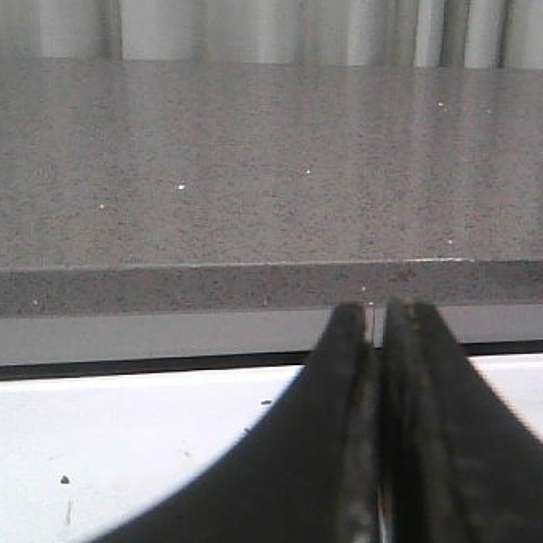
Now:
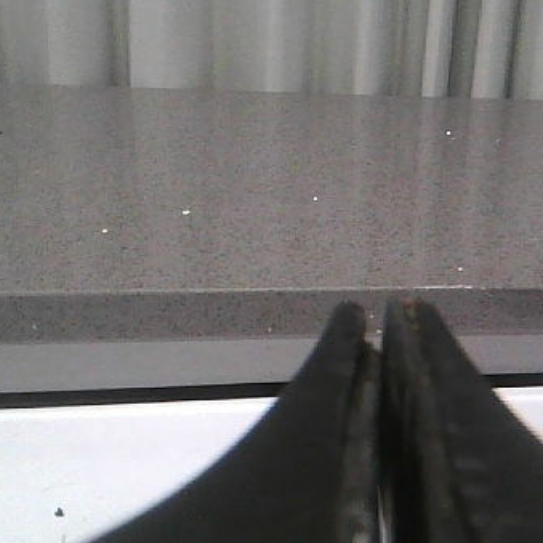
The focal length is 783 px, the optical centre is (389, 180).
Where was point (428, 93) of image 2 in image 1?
[420, 64]
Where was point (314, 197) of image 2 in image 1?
[307, 171]
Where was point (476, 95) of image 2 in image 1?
[468, 65]
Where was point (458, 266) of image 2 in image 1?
[449, 239]
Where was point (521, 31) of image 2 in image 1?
[513, 0]
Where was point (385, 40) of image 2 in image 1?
[377, 11]
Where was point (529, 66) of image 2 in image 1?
[521, 36]
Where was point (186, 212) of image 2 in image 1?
[181, 186]
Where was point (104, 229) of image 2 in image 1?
[101, 205]
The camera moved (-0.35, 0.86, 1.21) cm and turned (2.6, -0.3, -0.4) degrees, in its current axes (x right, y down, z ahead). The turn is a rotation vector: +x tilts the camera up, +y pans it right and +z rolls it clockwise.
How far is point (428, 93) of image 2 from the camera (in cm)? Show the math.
In image 1: (420, 64)
Lens distortion: small
Without the rotation = (420, 64) rotated by (-2.6, 0.3, 0.4) degrees = (425, 100)
Shift in y = 100 − 93 = 7 px, too small to triangulate
Depth by eye ≈ 121.9 cm
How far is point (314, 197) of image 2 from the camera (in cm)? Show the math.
In image 1: (307, 171)
Lens distortion: small
Without the rotation = (307, 171) rotated by (-2.6, 0.3, 0.4) degrees = (311, 206)
Shift in y = 206 − 197 = 9 px, too small to triangulate
Depth by eye ≈ 77.4 cm
